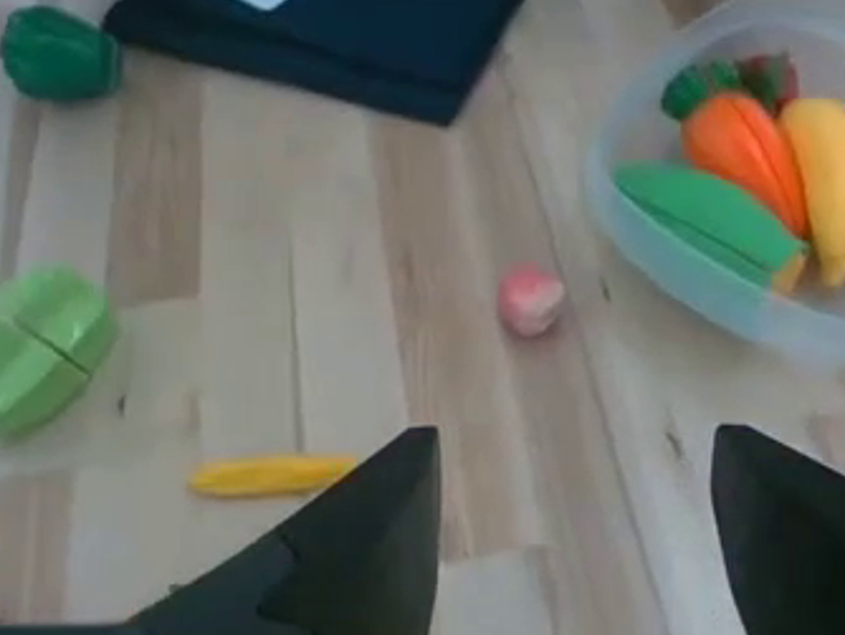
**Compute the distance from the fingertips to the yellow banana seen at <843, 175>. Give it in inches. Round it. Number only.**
11

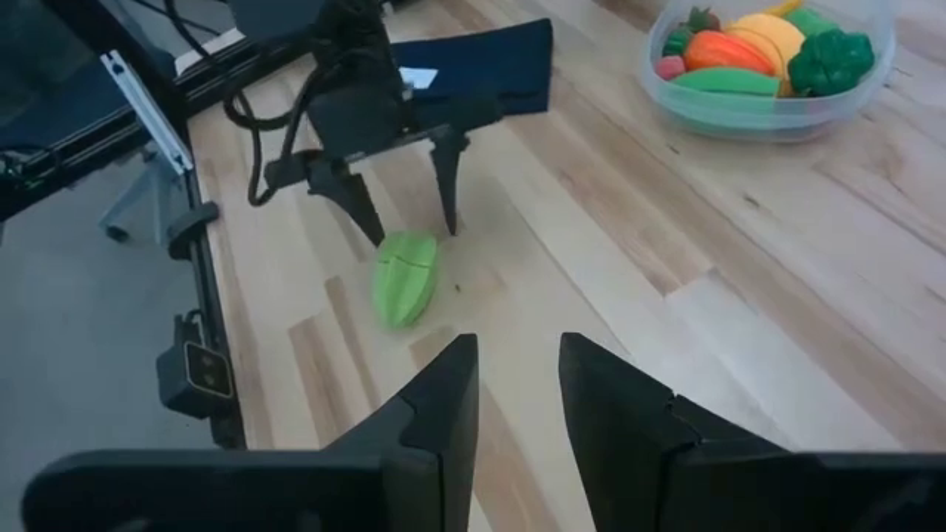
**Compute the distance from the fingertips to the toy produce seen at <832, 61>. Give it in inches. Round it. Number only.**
15

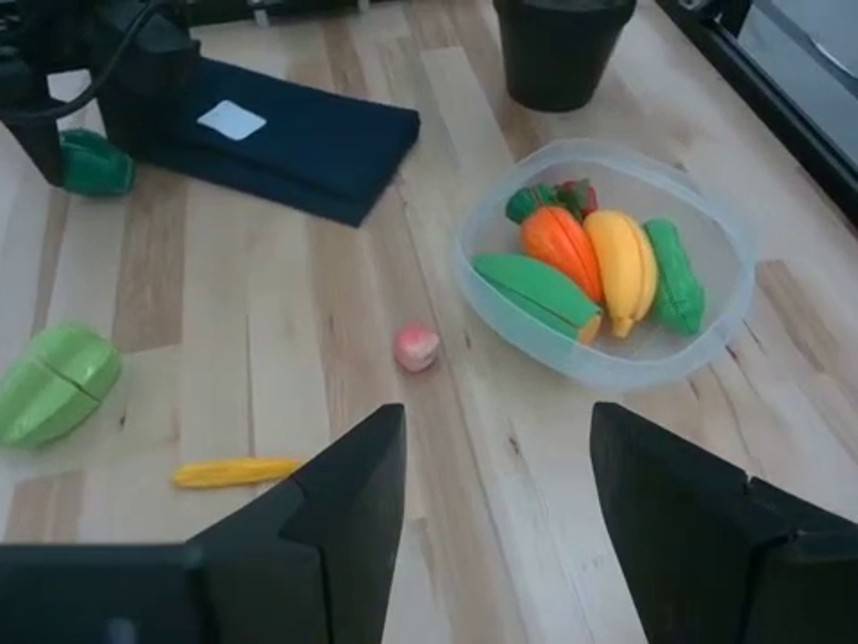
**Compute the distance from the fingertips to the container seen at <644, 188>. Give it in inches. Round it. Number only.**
14

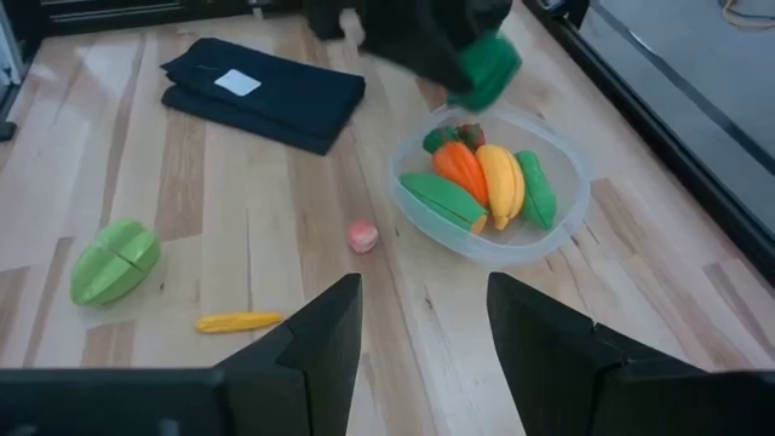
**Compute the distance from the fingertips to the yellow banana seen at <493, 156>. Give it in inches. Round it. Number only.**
12

